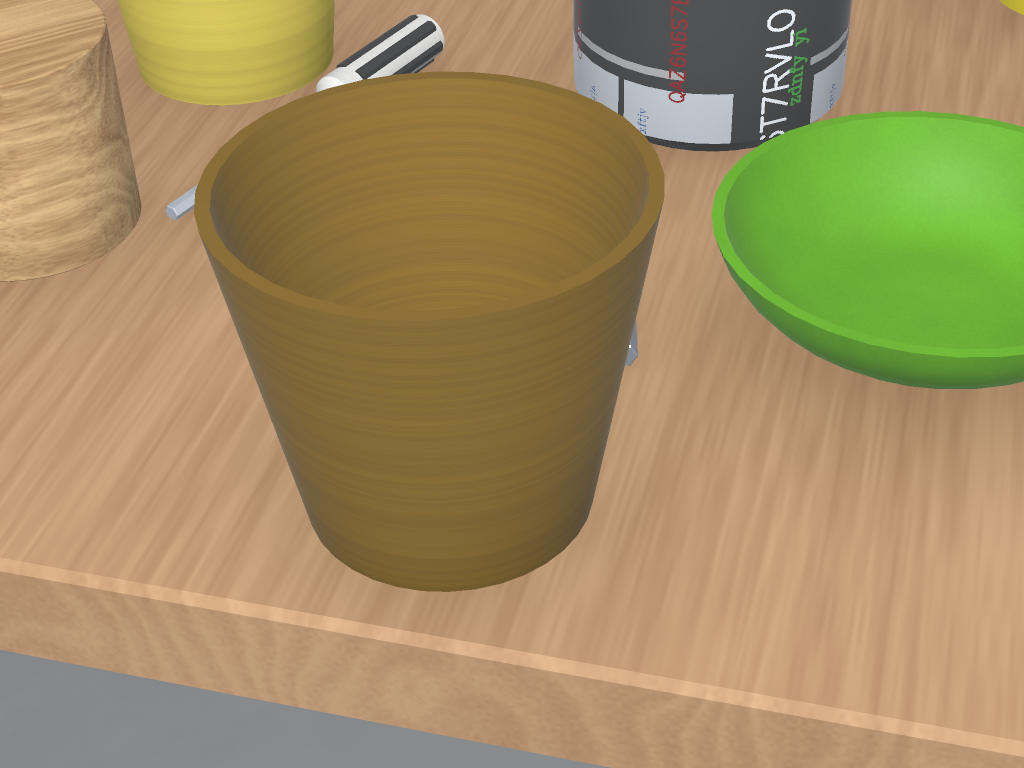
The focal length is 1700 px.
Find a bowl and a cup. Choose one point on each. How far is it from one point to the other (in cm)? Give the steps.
Bowl: at (886, 244), depth ≈ 44.3 cm
Cup: at (443, 394), depth ≈ 30.8 cm
Offset across the image ≈ 11.6 cm
Depth offset = 44.3 - 30.8 = 13.5 cm
Straight-line distance = √(offset across the image² + depth offset²) = √(11.6² + 13.5²) = 17.8 cm
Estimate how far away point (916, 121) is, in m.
0.45
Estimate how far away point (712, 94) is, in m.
0.47
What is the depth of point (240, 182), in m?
0.34
